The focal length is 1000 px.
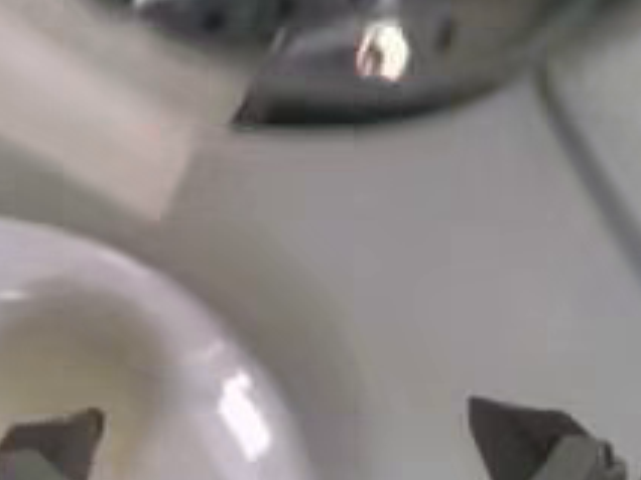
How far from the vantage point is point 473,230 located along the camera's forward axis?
490 mm

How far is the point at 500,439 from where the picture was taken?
21.2cm

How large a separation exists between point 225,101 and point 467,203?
0.821 feet

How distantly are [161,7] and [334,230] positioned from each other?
0.189 meters

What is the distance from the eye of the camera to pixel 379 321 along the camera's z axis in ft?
1.567

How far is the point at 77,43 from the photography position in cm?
24.6

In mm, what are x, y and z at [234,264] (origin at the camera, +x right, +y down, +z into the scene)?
(-41, 11, 461)

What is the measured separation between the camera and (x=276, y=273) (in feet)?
1.529

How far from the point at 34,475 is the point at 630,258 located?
396mm

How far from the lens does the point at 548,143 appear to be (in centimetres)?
50.1

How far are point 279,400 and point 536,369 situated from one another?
5.08 inches

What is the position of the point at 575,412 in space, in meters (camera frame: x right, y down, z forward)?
(0.125, 0.084, 0.501)

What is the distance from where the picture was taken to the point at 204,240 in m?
0.458

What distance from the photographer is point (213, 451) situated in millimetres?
443

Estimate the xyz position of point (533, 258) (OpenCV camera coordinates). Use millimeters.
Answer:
(104, 9, 498)

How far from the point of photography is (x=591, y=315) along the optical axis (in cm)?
50.4

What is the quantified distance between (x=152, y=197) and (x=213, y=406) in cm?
20.1
